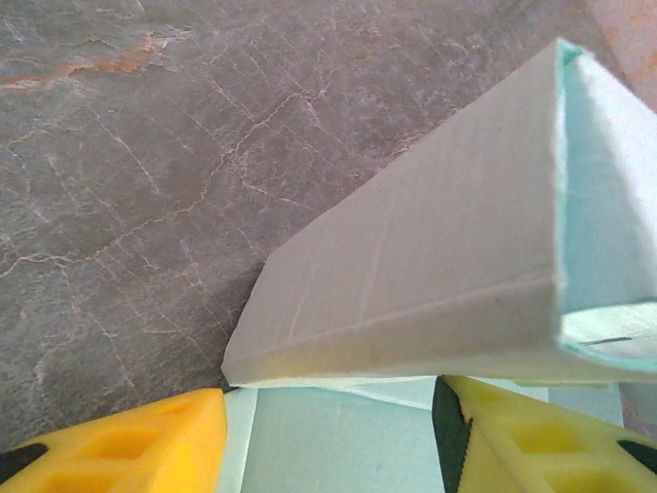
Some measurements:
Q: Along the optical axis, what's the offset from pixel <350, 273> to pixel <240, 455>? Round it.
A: 4 cm
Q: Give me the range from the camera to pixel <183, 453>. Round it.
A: 7 cm
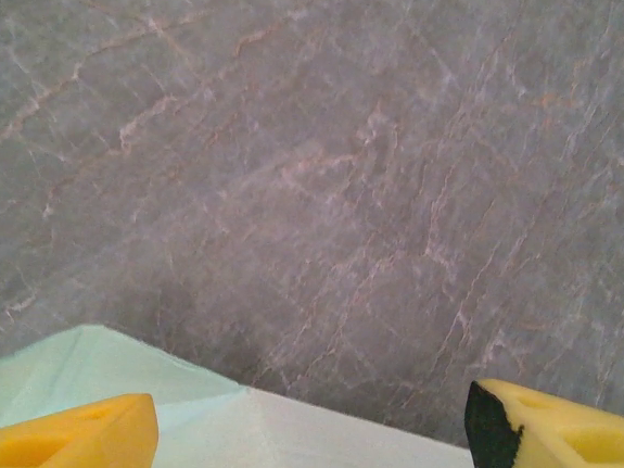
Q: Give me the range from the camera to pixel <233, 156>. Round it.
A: 23 cm
